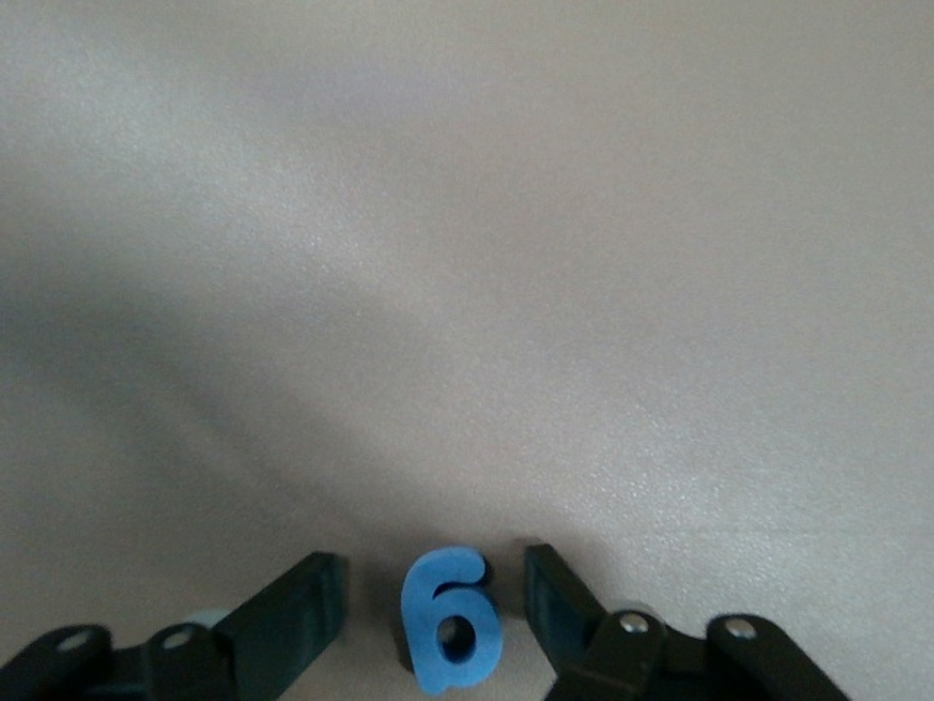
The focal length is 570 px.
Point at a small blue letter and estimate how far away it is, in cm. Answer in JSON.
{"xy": [448, 614], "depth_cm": 14.1}
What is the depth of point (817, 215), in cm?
16.6
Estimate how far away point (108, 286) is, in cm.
15.5
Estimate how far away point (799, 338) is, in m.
0.16
